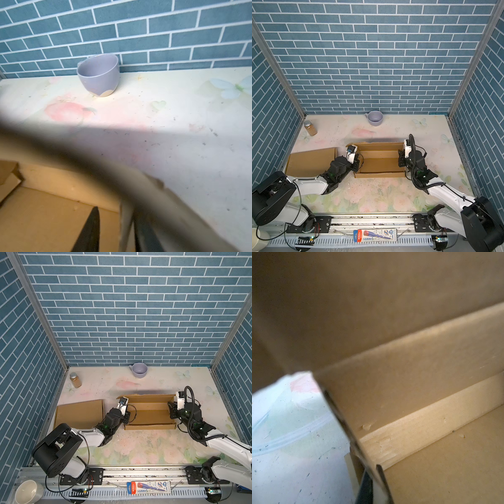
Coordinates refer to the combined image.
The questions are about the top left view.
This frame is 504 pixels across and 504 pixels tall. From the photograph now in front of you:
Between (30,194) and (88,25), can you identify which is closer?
(30,194)

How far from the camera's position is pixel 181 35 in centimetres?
42.3

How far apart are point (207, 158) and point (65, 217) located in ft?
0.841

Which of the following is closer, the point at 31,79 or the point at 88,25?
the point at 88,25

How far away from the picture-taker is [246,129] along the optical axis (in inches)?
11.47

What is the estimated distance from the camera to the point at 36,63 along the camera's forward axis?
0.589 meters

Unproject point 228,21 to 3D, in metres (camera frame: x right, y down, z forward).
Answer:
(0.252, -0.241, 0.386)

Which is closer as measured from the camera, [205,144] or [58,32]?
[205,144]

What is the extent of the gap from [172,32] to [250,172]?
36.9 cm

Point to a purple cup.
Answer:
(98,74)

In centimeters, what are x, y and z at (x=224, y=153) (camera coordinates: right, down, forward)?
(17.2, 4.7, 26.5)

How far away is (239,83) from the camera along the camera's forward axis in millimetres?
378

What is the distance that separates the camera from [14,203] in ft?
0.752

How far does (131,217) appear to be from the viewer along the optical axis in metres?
0.148

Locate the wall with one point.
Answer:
(125, 225)

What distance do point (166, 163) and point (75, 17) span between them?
47.2 cm

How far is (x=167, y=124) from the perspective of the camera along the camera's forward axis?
1.059 feet

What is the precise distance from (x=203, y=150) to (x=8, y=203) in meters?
0.361

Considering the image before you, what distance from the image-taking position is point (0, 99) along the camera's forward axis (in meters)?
0.519
